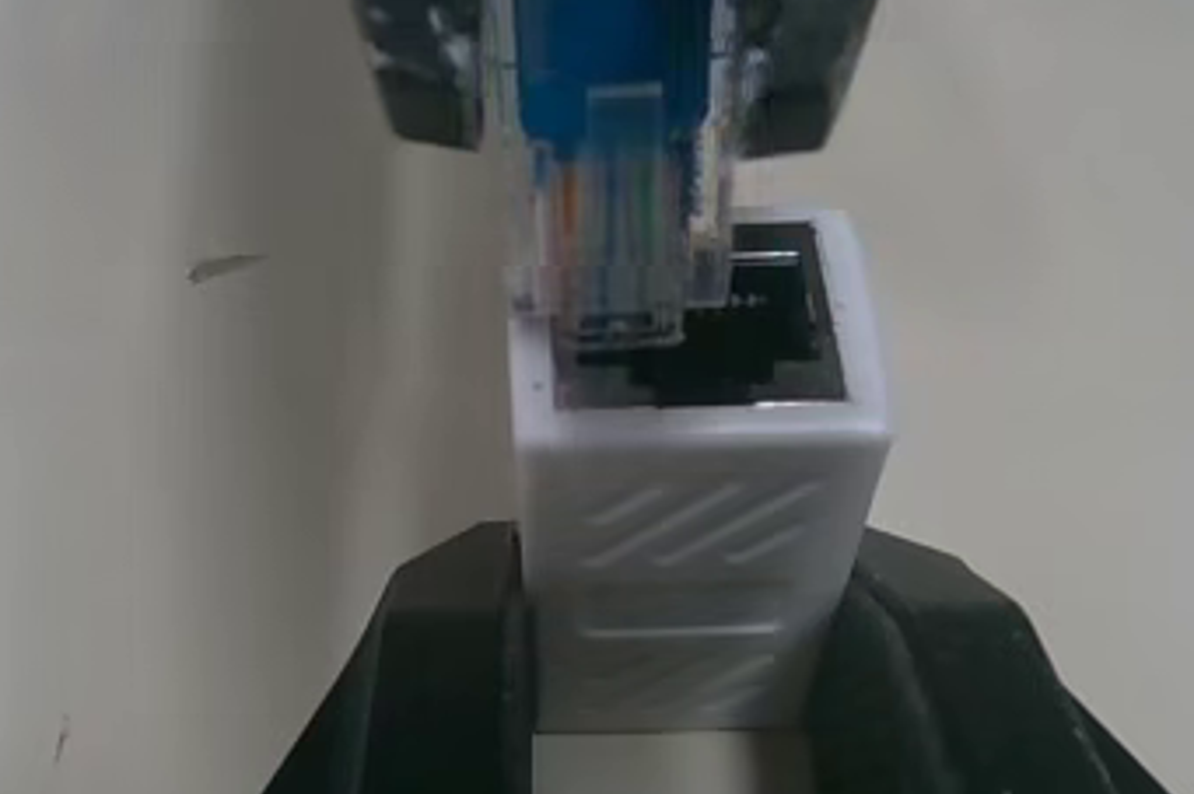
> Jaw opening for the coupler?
approx. 20 millimeters
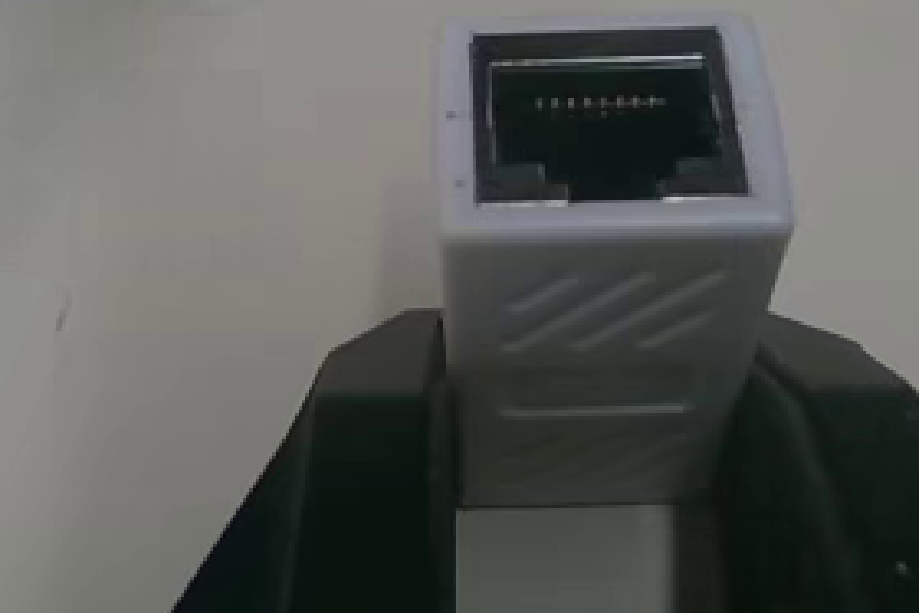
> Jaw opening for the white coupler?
approx. 20 millimeters
